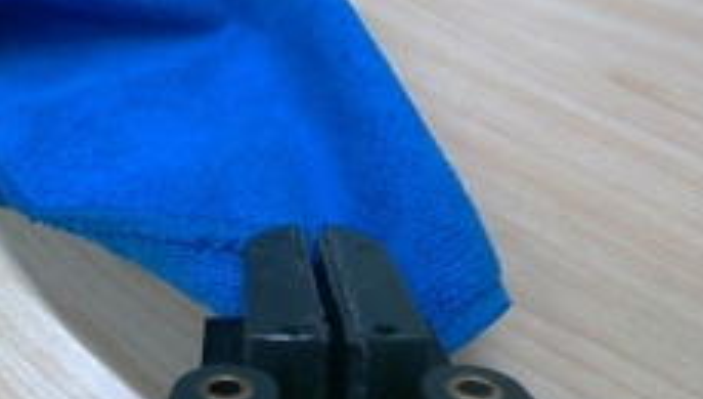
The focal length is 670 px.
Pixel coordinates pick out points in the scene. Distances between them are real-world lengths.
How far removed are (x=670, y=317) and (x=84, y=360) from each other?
5.89 inches

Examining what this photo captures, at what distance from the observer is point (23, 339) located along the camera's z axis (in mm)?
165

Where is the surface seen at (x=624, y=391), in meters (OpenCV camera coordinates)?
(0.064, 0.046, 0.166)

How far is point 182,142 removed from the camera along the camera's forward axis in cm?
20.5

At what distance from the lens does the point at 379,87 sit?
0.201 meters

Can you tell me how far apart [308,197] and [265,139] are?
0.092 feet

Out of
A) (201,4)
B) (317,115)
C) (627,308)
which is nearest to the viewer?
(627,308)

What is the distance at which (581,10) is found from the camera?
0.271m

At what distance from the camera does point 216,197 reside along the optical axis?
7.47 inches

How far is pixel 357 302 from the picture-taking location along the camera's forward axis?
0.277 ft

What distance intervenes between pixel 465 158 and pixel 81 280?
122mm

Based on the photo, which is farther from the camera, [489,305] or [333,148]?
[333,148]

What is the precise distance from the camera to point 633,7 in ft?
0.894

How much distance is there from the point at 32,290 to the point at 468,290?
0.385 ft

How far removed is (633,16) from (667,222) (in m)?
0.101

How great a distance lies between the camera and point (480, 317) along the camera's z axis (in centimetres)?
16.7

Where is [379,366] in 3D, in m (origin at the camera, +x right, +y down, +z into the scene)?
(0.003, 0.019, 0.076)

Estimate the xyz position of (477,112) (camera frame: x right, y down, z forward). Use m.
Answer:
(0.040, -0.029, 0.231)

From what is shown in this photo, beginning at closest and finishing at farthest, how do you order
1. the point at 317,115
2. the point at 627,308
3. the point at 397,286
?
the point at 397,286
the point at 627,308
the point at 317,115

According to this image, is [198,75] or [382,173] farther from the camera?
[198,75]

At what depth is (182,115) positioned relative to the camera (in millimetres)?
213

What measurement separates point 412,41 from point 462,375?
198mm

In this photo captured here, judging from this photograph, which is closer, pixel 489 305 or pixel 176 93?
pixel 489 305
